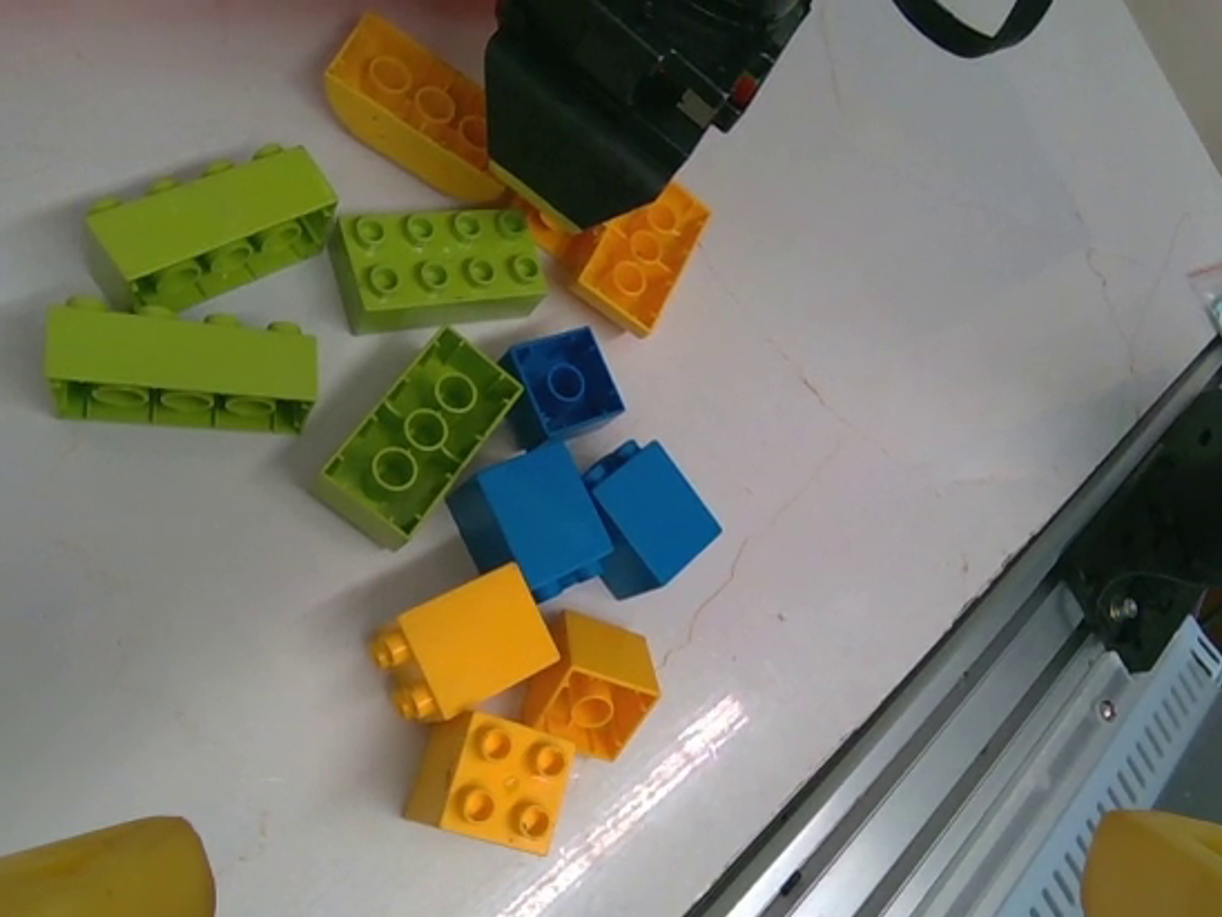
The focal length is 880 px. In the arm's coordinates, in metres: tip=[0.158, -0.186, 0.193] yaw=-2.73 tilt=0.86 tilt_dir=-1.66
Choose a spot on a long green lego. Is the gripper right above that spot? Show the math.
Long green lego: pixel (418, 440)
Where the gripper would land: (340, 817)
Gap right in the image ≈ 0.012 m
Gap up in the image ≈ 0.110 m
Image right, in the arm's axes = (cos(yaw), sin(yaw)) = (cos(-2.73), sin(-2.73)) = (-0.916, -0.400)
Image up, in the arm's axes = (-sin(yaw), cos(yaw)) = (0.400, -0.916)
Move = gap right × image right + gap up × image up = 0.012 × (-0.916, -0.400) + 0.110 × (0.400, -0.916) = (0.033, -0.106) m
Goal = tip + move = (0.158, -0.186) + (0.033, -0.106) = (0.191, -0.292) m
Length of the move = √(0.033² + (-0.106)²) = 0.111 m
Lined up (within 0.02 m)? 0.111 ≥ 0.02, so no
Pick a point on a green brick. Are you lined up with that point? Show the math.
Green brick: pixel (413, 268)
Where the gripper would land: (340, 817)
Gap right in the image ≈ 0.005 m
Gap up in the image ≈ 0.162 m
Image right, in the arm's axes = (cos(yaw), sin(yaw)) = (cos(-2.73), sin(-2.73)) = (-0.916, -0.400)
Image up, in the arm's axes = (-sin(yaw), cos(yaw)) = (0.400, -0.916)
Move = gap right × image right + gap up × image up = 0.005 × (-0.916, -0.400) + 0.162 × (0.400, -0.916) = (0.060, -0.150) m
Goal = tip + move = (0.158, -0.186) + (0.060, -0.150) = (0.218, -0.336) m
Length of the move = √(0.060² + (-0.150)²) = 0.162 m
Lined up (within 0.02 m)? 0.162 ≥ 0.02, so no
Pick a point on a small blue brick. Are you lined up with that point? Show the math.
Small blue brick: pixel (661, 523)
Where the gripper would land: (340, 817)
Gap right in the image ≈ 0.088 m
Gap up in the image ≈ 0.088 m
Image right, in the arm's axes = (cos(yaw), sin(yaw)) = (cos(-2.73), sin(-2.73)) = (-0.916, -0.400)
Image up, in the arm's axes = (-sin(yaw), cos(yaw)) = (0.400, -0.916)
Move = gap right × image right + gap up × image up = 0.088 × (-0.916, -0.400) + 0.088 × (0.400, -0.916) = (-0.045, -0.116) m
Goal = tip + move = (0.158, -0.186) + (-0.045, -0.116) = (0.113, -0.302) m
Length of the move = √((-0.045)² + (-0.116)²) = 0.124 m
Lined up (within 0.02 m)? 0.124 ≥ 0.02, so no
